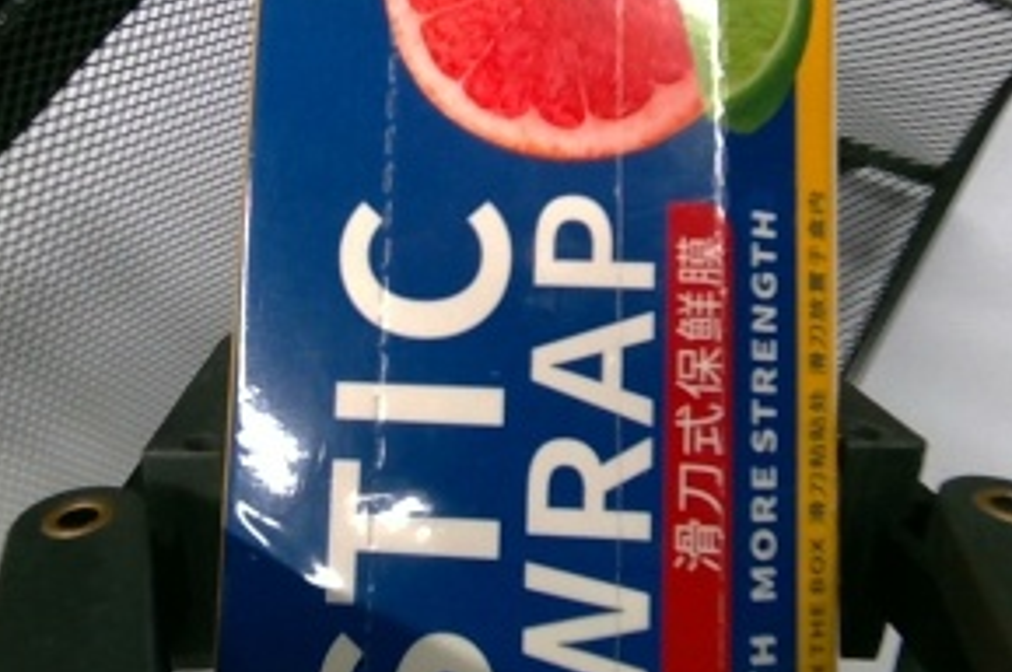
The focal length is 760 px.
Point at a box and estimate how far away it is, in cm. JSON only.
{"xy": [530, 551], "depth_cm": 7.1}
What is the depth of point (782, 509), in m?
0.070
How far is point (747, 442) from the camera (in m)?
0.070
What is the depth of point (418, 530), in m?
0.071
